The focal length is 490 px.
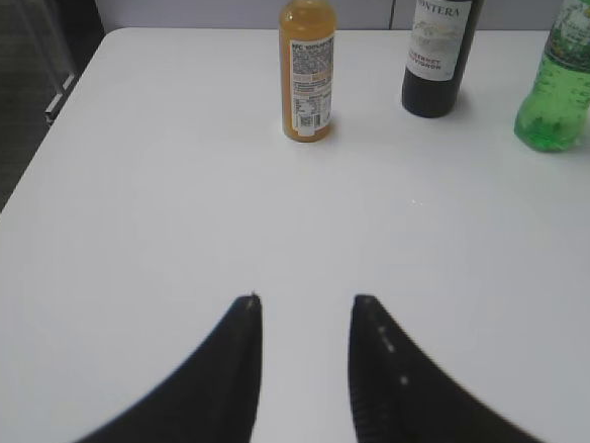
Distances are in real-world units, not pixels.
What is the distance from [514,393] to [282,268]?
0.608 ft

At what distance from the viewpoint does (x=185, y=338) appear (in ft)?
1.199

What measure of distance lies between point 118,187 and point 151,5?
30.7 cm

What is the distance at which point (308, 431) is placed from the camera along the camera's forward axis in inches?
12.64

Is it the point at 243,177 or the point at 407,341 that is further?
the point at 243,177

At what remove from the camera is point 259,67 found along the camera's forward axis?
1.966 ft

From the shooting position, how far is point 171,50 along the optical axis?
62.6 cm

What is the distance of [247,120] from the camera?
1.741 feet

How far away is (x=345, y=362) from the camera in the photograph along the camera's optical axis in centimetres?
35.0

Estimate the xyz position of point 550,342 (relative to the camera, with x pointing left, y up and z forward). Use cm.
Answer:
(-18.0, -8.5, 35.7)

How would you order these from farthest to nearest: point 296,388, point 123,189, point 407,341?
point 123,189 → point 296,388 → point 407,341

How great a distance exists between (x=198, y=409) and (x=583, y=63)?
0.441m

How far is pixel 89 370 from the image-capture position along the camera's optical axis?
35.2 centimetres

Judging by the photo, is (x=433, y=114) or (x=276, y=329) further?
(x=433, y=114)

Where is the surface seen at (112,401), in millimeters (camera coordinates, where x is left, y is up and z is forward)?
(121, -119, 338)

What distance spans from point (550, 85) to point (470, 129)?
0.302 ft

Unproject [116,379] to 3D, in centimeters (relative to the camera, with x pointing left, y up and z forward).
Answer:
(12.2, -10.8, 34.7)

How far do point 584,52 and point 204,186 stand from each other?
0.341m

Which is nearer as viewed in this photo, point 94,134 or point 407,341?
point 407,341

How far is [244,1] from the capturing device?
0.631 meters

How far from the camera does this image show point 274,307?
0.379 meters

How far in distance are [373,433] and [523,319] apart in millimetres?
317

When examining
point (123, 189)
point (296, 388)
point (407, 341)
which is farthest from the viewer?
point (123, 189)
